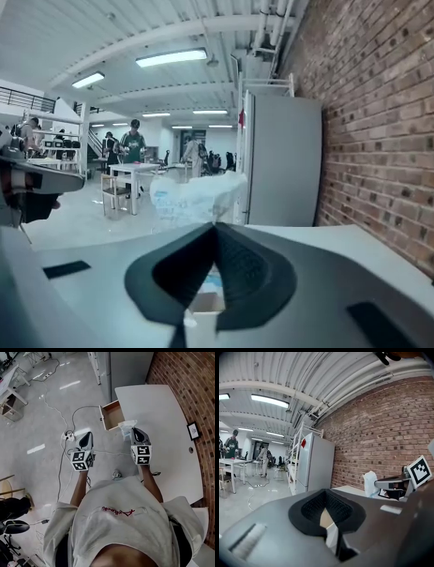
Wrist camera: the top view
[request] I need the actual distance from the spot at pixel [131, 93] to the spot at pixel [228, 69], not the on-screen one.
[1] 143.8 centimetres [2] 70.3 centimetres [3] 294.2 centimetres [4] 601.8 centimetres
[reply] 3
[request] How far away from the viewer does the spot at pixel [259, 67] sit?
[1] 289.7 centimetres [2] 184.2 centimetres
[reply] 2
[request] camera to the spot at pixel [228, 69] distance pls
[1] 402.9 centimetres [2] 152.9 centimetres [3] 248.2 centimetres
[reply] 3
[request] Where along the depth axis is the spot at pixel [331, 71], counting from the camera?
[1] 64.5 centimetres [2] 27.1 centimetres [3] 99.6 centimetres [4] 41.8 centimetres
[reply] 1
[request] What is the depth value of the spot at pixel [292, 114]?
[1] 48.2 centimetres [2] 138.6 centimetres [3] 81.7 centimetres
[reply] 3
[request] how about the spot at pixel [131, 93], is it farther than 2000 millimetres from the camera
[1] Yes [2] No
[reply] 1
